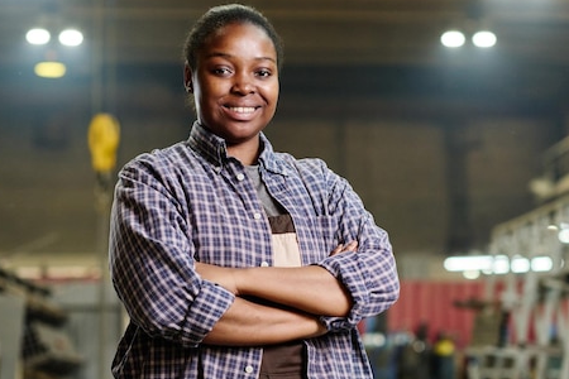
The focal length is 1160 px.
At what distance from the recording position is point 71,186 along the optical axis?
49.9 ft

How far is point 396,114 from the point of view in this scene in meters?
14.8

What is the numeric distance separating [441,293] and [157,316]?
1180 cm

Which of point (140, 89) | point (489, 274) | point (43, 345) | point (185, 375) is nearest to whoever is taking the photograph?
point (185, 375)

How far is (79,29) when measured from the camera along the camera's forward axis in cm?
976

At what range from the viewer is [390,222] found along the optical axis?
1483 centimetres

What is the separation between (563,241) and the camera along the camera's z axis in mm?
7103

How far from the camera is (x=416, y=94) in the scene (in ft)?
48.3

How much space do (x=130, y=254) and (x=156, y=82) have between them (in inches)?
445

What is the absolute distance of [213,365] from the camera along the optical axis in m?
1.54

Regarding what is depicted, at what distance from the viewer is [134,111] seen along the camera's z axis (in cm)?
1358

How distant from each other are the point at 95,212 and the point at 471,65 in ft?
17.3

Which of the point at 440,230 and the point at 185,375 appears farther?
the point at 440,230

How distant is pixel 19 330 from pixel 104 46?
645 cm

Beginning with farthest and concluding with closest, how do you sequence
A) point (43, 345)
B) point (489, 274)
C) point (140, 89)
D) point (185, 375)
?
point (140, 89) → point (489, 274) → point (43, 345) → point (185, 375)

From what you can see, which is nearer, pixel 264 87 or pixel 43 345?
pixel 264 87

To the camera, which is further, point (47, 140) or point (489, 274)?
point (47, 140)

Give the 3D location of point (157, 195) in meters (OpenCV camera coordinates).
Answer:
(-0.17, 0.01, 1.60)

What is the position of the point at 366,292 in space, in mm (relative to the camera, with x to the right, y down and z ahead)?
(115, 146, 1634)

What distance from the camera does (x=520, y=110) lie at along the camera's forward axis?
14779 millimetres

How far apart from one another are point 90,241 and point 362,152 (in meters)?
3.75

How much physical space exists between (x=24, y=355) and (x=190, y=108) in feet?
19.2

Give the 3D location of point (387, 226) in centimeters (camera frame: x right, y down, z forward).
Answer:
(134, 49, 1507)
